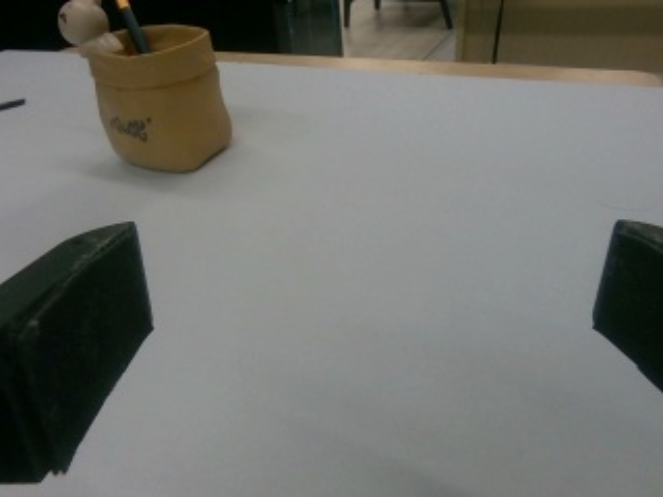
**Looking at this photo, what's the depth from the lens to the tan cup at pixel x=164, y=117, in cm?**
27.7 centimeters

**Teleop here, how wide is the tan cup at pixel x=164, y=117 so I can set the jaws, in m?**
0.080 meters

